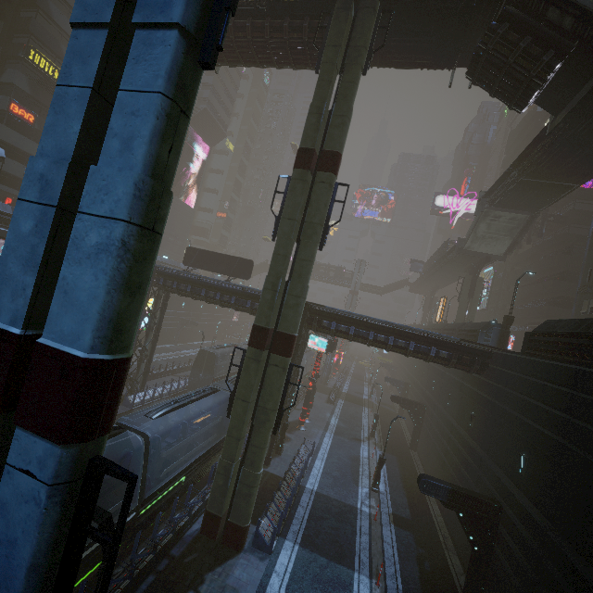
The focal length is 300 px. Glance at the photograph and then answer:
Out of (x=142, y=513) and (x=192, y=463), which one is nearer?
(x=142, y=513)

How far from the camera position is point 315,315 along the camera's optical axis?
2158 centimetres

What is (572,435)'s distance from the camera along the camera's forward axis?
34.8 ft

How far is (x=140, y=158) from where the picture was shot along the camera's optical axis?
387 cm

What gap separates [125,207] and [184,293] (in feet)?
71.3

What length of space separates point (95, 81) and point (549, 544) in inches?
699

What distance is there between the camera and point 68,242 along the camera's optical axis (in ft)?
14.2

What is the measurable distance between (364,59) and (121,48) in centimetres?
1416

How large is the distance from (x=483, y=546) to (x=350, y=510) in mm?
7472

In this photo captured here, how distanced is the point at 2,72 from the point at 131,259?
4679cm

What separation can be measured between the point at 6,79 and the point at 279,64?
105 ft

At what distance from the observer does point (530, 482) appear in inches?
493

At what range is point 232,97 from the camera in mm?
65625

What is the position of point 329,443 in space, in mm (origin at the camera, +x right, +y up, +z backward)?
(3070, -13706, -27672)

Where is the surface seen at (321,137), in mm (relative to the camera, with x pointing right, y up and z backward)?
(1305, 8140, -15188)

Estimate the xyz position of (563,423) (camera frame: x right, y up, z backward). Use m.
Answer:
(10.04, -4.78, -11.13)

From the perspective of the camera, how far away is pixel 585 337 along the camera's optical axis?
11.8 metres

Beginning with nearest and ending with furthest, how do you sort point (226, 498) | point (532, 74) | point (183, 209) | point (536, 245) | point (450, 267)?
1. point (226, 498)
2. point (532, 74)
3. point (536, 245)
4. point (450, 267)
5. point (183, 209)

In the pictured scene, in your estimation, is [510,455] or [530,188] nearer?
[510,455]

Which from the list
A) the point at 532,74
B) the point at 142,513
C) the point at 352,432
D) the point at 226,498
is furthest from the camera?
the point at 352,432

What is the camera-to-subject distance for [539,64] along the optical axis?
1485cm

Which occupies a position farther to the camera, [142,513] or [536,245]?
[536,245]

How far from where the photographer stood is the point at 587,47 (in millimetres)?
14203
